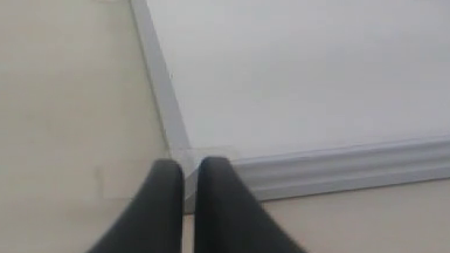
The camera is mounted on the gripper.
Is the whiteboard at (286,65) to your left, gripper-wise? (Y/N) N
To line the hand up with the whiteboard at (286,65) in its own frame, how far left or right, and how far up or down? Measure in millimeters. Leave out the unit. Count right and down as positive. [71, 78]
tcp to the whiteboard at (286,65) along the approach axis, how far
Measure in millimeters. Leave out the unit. 319
